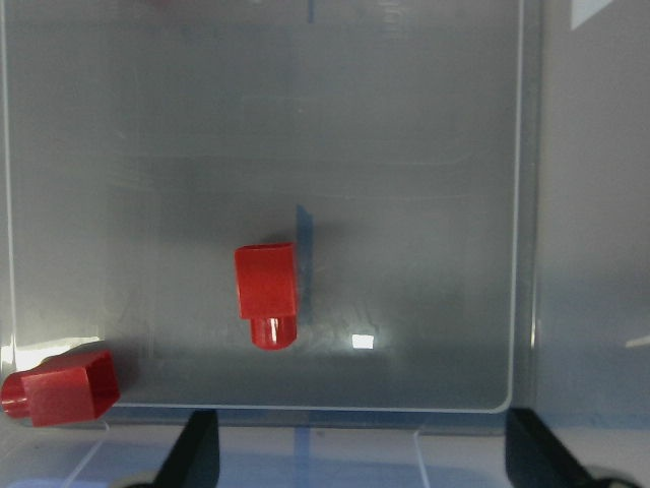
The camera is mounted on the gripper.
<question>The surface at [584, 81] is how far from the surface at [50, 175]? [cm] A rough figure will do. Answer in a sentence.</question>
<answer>The vector from the surface at [50, 175] to the surface at [584, 81] has a length of 32 centimetres.</answer>
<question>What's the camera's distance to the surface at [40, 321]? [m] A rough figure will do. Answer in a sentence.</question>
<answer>The camera is separated from the surface at [40, 321] by 0.29 metres.</answer>
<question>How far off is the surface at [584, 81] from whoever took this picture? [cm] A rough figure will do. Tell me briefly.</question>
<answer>The depth of the surface at [584, 81] is 27 centimetres.</answer>
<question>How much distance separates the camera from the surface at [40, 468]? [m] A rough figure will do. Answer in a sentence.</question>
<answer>The estimated depth of the surface at [40, 468] from the camera is 0.27 metres.</answer>
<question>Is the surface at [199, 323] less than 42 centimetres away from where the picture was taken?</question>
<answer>Yes.</answer>
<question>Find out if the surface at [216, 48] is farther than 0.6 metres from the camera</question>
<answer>No.</answer>
